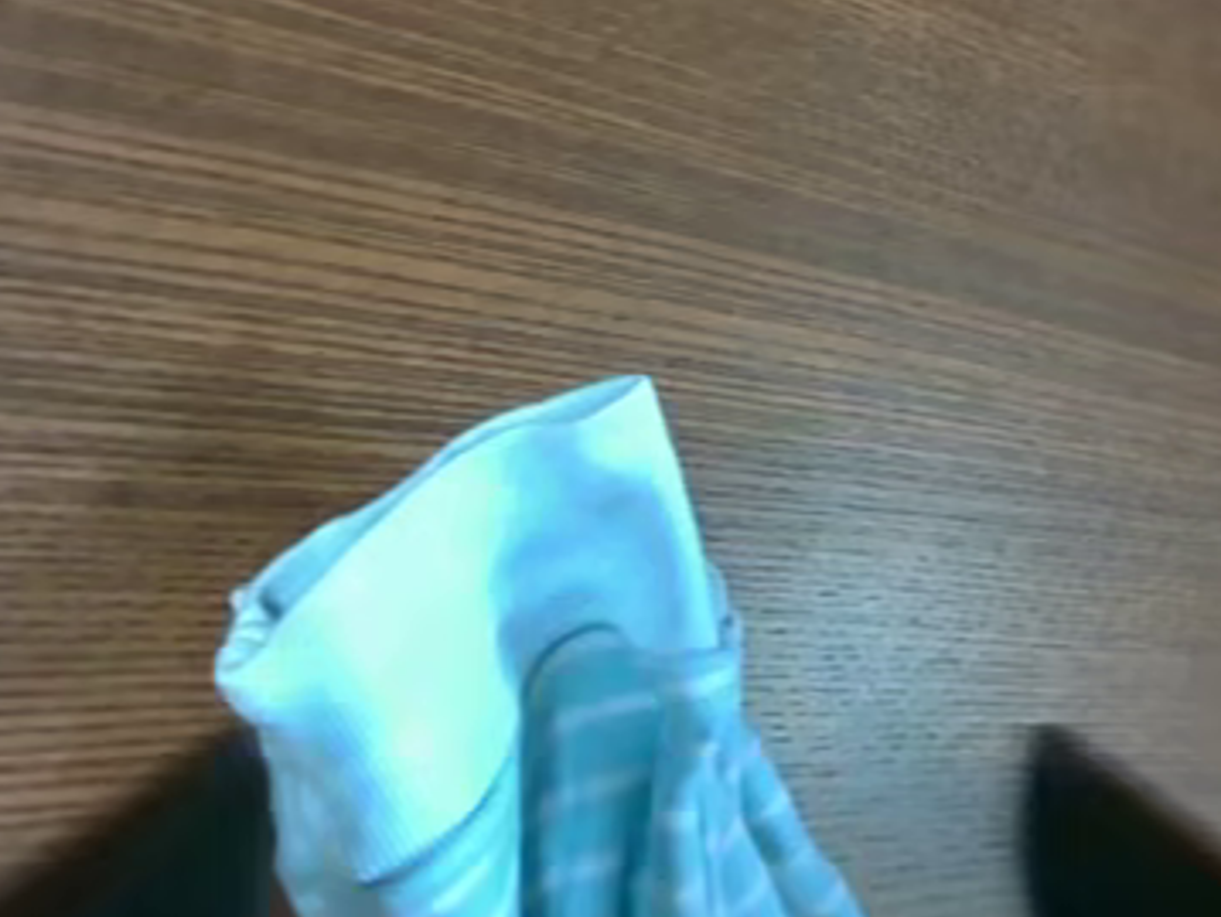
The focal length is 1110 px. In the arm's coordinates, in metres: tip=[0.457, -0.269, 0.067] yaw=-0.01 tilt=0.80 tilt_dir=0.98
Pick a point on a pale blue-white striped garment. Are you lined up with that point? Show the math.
Pale blue-white striped garment: at (550, 847)
Spot straight below the gripper: (474, 733)
Offset right in the picture ~ 0.014 m
Offset up in the picture ~ -0.015 m
Picture right, in the arm's axes = (cos(yaw), sin(yaw)) = (cos(-0.01), sin(-0.01)) = (1.000, -0.010)
Picture up, in the arm's axes = (-sin(yaw), cos(yaw)) = (0.010, 1.000)
Move = offset right * picture right + offset up * picture up = 0.014 * (1.000, -0.010) + (-0.015) * (0.010, 1.000) = (0.014, -0.015) m
Target = tip + move = (0.457, -0.269) + (0.014, -0.015) = (0.471, -0.284) m
Length of the move = sqrt(0.014**2 + (-0.015)**2) = 0.021 m
Lined up (within 0.02 m)? 0.021 >= 0.02, so no
